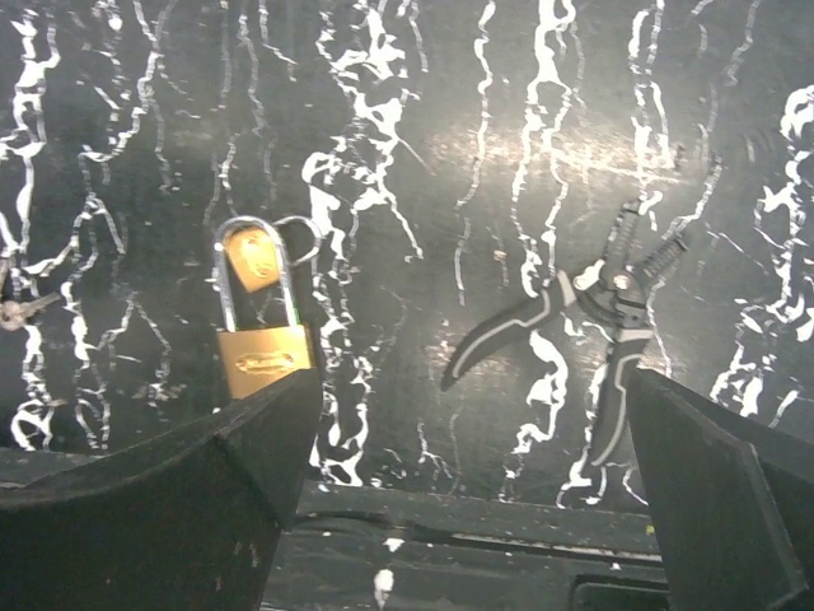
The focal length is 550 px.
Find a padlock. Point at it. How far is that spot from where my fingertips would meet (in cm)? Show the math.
Where the fingertips would meet: pixel (473, 382), depth ≈ 14.9 cm
Padlock: pixel (252, 245), depth ≈ 33.6 cm
Forward = object depth − fingertip depth = 33.6 − 14.9 = 18.7 cm
Right of the fingertips ≈ -13.8 cm
Down from the fingertips ≈ -5.9 cm
Total distance = √(forward² + right² + down²) = √(18.7² + (-13.8)² + (-5.9)²) = 24.0 cm
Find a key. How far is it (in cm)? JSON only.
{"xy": [17, 312], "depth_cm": 36.1}
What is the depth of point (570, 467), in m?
0.361
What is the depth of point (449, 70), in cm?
32.7
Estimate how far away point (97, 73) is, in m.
0.337
